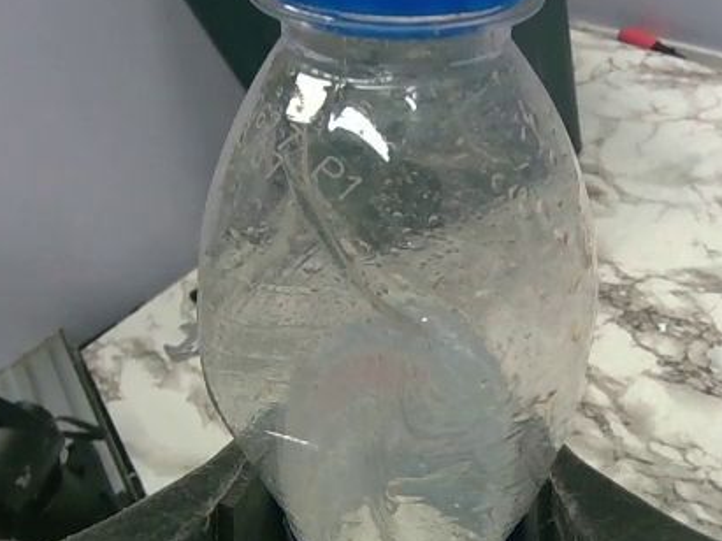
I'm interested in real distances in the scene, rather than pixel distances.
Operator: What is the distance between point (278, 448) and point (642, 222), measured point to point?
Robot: 56.9 cm
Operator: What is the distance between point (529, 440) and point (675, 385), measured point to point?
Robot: 43.4 cm
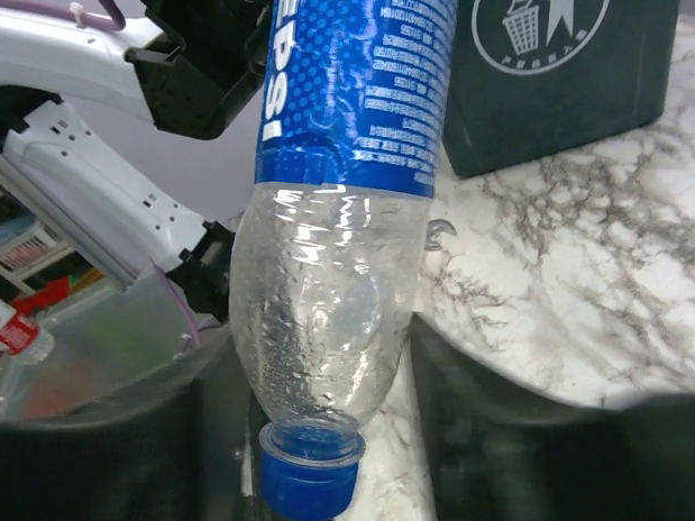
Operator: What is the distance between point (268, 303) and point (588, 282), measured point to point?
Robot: 40.3 cm
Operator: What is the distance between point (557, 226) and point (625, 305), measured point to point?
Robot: 12.6 cm
